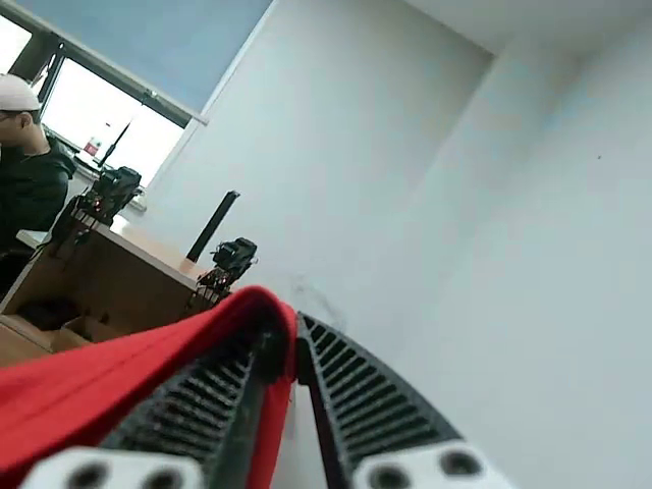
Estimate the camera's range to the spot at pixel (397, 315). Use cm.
around 193.9 cm
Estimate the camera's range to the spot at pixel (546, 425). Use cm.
around 104.3 cm
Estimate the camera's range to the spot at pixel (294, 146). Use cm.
around 226.9 cm
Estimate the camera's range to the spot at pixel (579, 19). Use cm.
around 203.0 cm
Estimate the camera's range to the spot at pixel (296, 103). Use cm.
around 229.5 cm
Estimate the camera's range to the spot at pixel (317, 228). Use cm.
around 223.8 cm
